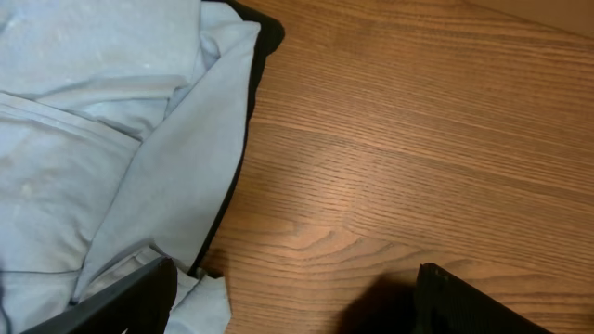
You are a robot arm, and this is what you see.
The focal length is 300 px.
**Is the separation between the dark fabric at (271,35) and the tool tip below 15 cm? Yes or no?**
no

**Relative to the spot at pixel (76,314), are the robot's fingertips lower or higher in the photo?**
higher

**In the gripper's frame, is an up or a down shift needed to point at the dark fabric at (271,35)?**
up

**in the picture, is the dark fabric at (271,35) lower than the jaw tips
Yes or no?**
no

